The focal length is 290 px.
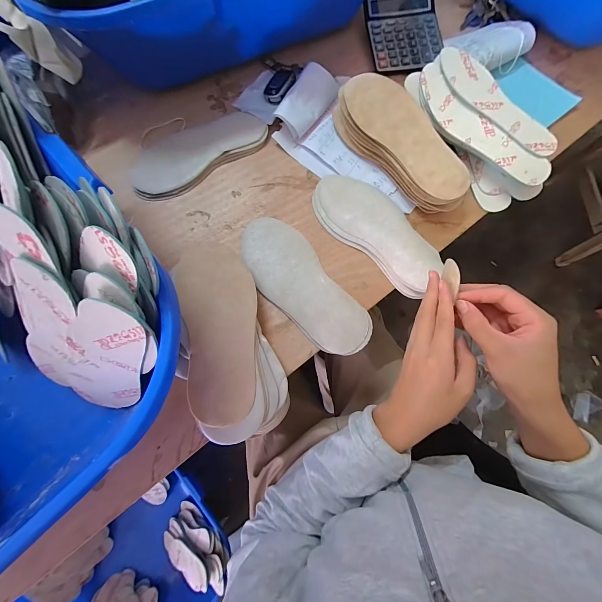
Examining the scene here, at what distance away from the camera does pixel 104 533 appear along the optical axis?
91.7cm

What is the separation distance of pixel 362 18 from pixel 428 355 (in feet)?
2.076

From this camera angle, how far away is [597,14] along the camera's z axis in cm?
45.0

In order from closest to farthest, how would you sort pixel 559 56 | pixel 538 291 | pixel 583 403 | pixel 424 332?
pixel 424 332, pixel 559 56, pixel 583 403, pixel 538 291

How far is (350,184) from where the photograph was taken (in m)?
0.456

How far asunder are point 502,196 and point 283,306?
38.0 centimetres

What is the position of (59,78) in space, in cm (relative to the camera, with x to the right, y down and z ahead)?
(-38.7, -35.7, 45.9)

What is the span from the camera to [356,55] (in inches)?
20.52

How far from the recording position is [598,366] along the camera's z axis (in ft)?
3.263

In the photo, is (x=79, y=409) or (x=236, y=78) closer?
(x=79, y=409)

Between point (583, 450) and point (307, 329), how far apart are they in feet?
0.984

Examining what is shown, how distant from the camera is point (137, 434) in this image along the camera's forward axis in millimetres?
220

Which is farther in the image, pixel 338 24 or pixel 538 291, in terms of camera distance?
pixel 538 291

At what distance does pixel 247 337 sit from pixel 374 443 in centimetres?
18.5

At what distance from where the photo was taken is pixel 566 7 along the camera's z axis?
0.470 metres

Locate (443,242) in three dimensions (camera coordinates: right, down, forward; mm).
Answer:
(220, -90, 439)

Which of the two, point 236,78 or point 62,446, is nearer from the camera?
point 62,446

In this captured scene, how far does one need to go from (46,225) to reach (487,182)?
1.821 ft

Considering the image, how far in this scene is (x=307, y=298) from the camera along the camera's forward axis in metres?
0.395

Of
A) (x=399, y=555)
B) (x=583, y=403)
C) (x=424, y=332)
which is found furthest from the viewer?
(x=583, y=403)

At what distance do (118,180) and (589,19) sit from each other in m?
0.800

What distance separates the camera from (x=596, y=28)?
0.462 m

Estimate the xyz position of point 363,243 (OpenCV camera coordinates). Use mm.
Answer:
(93, -86, 428)
